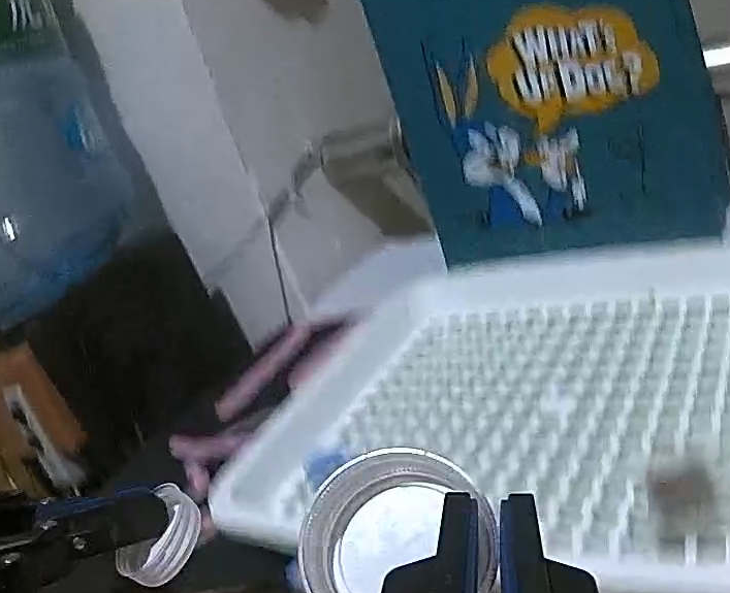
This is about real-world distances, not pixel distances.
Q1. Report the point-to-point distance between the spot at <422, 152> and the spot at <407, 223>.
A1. The distance of the spot at <422, 152> from the spot at <407, 223> is about 11.5 inches.

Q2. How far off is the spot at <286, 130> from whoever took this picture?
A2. From the lens, the spot at <286, 130> is about 27.1 inches away.

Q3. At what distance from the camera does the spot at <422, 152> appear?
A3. The distance between the lens and the spot at <422, 152> is 21.9 inches.

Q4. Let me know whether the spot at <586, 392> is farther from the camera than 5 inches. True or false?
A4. True

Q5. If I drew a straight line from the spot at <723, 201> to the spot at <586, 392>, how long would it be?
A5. The 3D distance between the spot at <723, 201> and the spot at <586, 392> comes to 9.3 inches.

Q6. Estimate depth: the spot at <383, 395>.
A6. Seen from the camera, the spot at <383, 395> lies at a depth of 15.9 inches.

